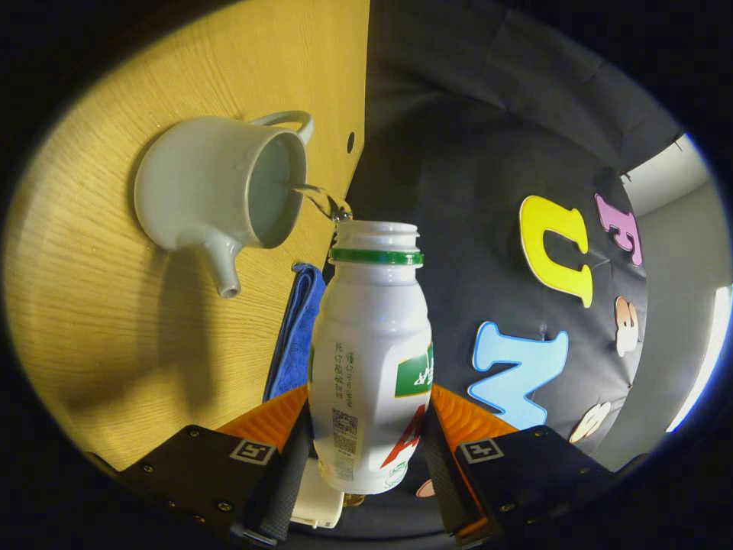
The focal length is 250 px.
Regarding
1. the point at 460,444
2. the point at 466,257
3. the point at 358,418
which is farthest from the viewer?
the point at 466,257

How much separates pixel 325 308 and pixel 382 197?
1.656ft

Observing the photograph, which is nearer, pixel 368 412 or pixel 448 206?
pixel 368 412

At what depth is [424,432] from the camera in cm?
9.8

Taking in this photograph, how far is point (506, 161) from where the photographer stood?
0.515 meters

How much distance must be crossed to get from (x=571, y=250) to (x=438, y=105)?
57.0 cm

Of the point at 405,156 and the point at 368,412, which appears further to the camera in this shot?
the point at 405,156

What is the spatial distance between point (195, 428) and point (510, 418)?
59.9 cm

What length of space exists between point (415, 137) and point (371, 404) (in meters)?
0.638

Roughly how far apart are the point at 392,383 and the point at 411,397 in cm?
1.5

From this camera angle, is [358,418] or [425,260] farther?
[425,260]

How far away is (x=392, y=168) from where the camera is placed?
0.541m

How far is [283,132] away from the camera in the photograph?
7.9 cm

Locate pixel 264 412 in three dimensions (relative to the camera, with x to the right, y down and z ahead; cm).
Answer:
(-4.9, 7.5, 9.2)

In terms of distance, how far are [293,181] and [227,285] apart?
0.072m

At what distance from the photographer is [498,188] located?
20.58 inches

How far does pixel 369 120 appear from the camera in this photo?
0.513 meters

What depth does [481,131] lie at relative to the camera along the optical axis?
49.6cm

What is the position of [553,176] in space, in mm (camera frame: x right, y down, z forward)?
(555, -338, 504)

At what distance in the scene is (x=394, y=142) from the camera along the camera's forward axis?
525 millimetres

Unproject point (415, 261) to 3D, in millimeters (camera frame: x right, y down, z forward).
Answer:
(19, -6, 93)

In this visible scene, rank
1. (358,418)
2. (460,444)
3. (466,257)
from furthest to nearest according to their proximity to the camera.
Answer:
(466,257)
(358,418)
(460,444)

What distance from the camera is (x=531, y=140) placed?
486 mm
